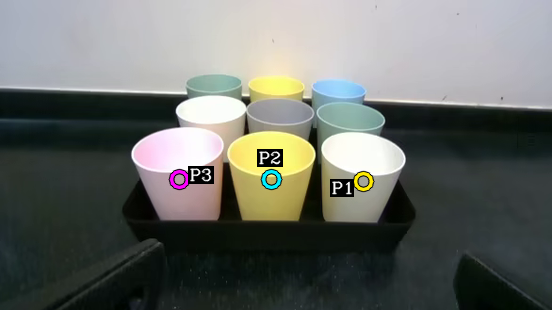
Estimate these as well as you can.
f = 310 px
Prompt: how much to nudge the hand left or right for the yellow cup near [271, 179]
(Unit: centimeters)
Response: Roughly 2.7 centimeters left.

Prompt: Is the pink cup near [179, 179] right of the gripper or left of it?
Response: The pink cup near [179, 179]? left.

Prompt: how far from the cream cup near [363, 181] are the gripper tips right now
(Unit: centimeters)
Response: Approximately 16.5 centimeters.

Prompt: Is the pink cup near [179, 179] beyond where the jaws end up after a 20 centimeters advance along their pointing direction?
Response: No.

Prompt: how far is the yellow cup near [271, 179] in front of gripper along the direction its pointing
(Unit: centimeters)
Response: 13.8 centimeters or so.

